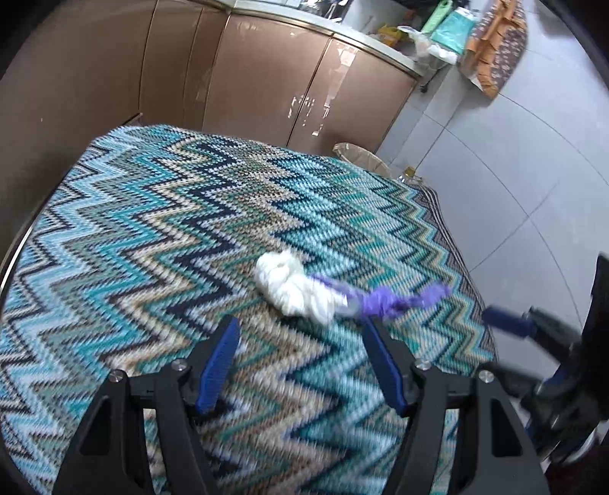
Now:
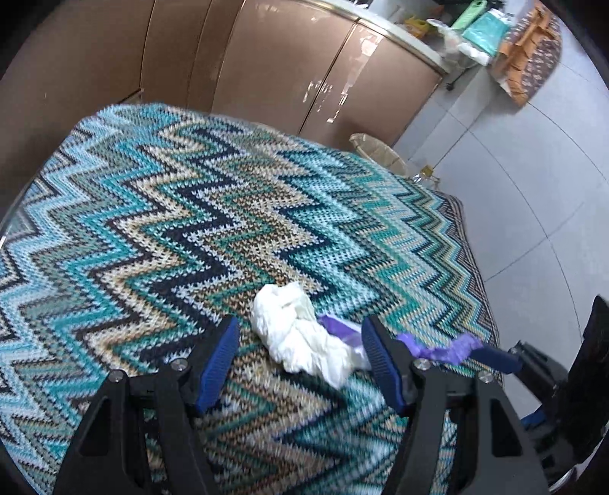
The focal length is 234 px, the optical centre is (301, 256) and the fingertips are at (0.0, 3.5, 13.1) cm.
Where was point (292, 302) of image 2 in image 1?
[286, 262]
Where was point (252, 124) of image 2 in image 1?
[243, 139]
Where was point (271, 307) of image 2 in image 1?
[270, 264]
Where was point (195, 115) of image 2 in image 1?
[196, 132]
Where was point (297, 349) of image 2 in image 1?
[292, 293]
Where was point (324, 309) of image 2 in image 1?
[313, 273]
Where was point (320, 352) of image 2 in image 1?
[309, 293]
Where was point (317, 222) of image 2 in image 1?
[303, 210]
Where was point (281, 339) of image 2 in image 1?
[278, 286]
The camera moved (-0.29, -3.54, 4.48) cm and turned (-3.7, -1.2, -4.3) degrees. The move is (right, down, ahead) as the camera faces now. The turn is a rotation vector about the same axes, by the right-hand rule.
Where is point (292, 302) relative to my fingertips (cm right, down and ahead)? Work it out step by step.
Match in image 1: (286, 262)
Lens distortion: small
Without the rotation = (286, 262) rotated by (3.7, 1.2, 4.3) degrees = (291, 246)
Parallax in y = 246 - 302 = -56 px
Pixels from centre = 246 - 256 = -10 px
Depth = (focal length × move down - pixels from centre × move ahead) / parallax = (234 × (-3.54) - (-10) × 4.48) / (-56) = (-828.36 - (-44.8)) / (-56) = -783.56 / (-56) = 14.0 cm
Right of the camera = (x - centre x) × depth / focal length = (292 - 301) × 14.0 / 234 = -0.5 cm
Down from the camera = (y - centre y) × depth / focal length = (302 - 256) × 14.0 / 234 = 2.8 cm
From the fingertips = (right, down, depth) - fingertips = (-0.5, 2.8, 14.0) - (0.0, 3.5, 13.1) = (-0.5, -0.7, 0.9) cm
Between the fingers? maybe
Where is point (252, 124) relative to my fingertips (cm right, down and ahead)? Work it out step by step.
Match in image 1: (243, 139)
Lens distortion: too large to triangulate
Depth by eye ≈ 24.1 cm
Right of the camera ≈ -5.8 cm
Down from the camera ≈ -15.6 cm
From the fingertips = (right, down, depth) - fingertips = (-5.8, -15.6, 24.1) - (0.0, 3.5, 13.1) = (-5.8, -19.1, 11.0) cm
Between the fingers? no
